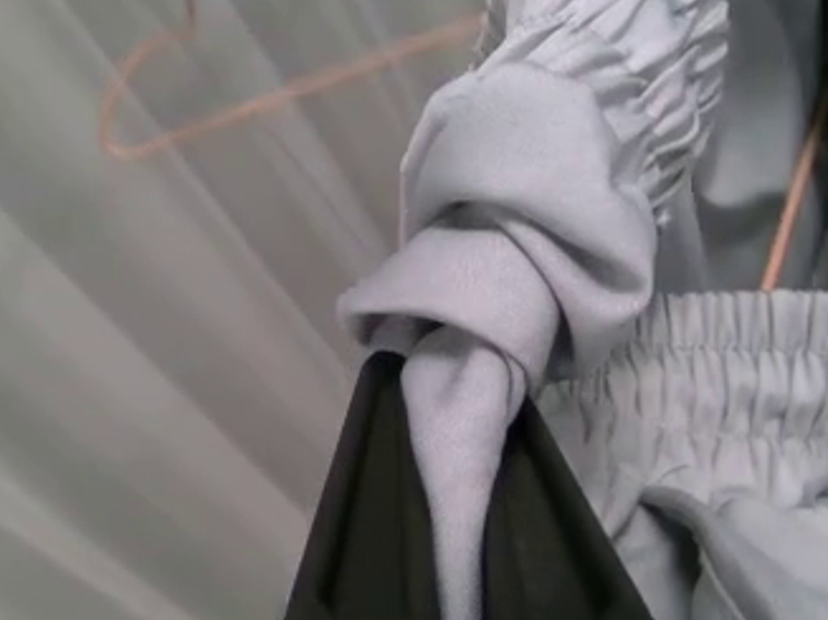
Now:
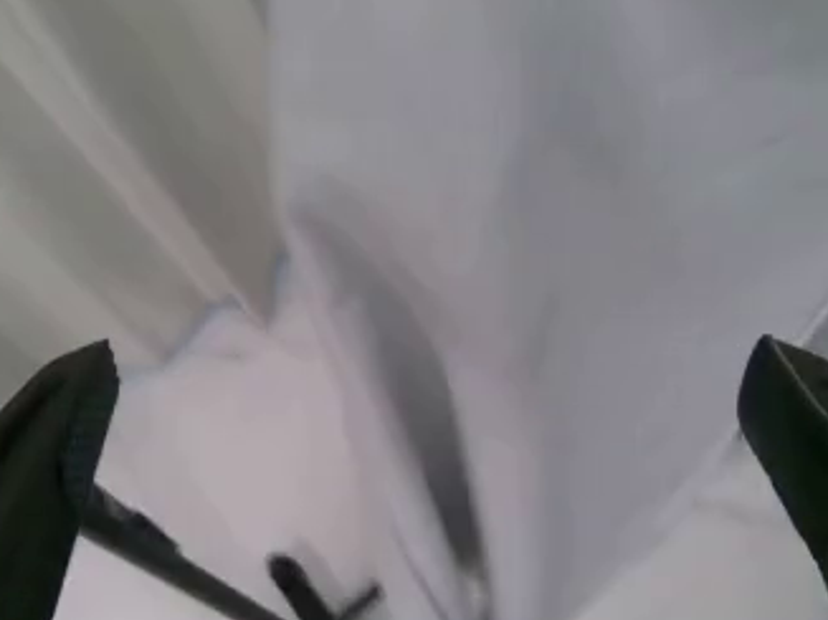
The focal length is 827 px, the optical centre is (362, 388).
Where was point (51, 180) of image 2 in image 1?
[51, 611]
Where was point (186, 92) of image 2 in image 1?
[160, 496]
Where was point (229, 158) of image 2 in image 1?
[211, 539]
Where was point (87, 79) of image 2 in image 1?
[68, 517]
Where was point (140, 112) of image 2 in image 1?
[122, 528]
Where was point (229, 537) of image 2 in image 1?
out of view
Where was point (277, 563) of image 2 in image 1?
out of view
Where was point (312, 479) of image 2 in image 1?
out of view
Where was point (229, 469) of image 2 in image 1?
out of view
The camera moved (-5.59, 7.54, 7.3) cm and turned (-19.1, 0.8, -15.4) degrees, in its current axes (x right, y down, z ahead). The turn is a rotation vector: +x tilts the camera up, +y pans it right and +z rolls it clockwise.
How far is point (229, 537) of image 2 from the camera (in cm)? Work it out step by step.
Match in image 1: out of view, so can't triangulate
Depth ≈ 119.5 cm
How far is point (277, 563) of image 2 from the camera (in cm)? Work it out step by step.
Match in image 1: out of view, so can't triangulate
Depth ≈ 111.0 cm
